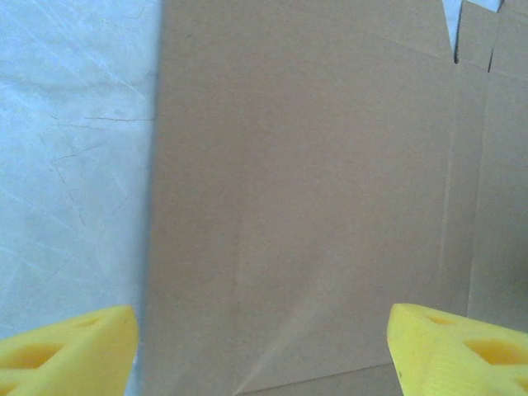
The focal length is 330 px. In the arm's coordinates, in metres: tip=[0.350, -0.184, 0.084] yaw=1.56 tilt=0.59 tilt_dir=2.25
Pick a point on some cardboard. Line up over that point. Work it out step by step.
Cardboard: at (318, 193)
Going straight down, the gripper lands at: (196, 264)
Gap right in the picture: about 0.065 m
Gap up in the picture: about 0.031 m
Picture right, in the arm's axes = (cos(yaw), sin(yaw)) = (cos(1.56), sin(1.56)) = (0.011, 1.000)
Picture up, in the arm's axes = (-sin(yaw), cos(yaw)) = (-1.000, 0.011)
Move = gap right * picture right + gap up * picture up = 0.065 * (0.011, 1.000) + 0.031 * (-1.000, 0.011) = (-0.030, 0.065) m
New position = tip + move = (0.350, -0.184) + (-0.030, 0.065) = (0.320, -0.119) m
Length of the move = sqrt((-0.030)^2 + 0.065^2) = 0.072 m
Lined up already (within 0.02 m)? 0.072 >= 0.02, so no
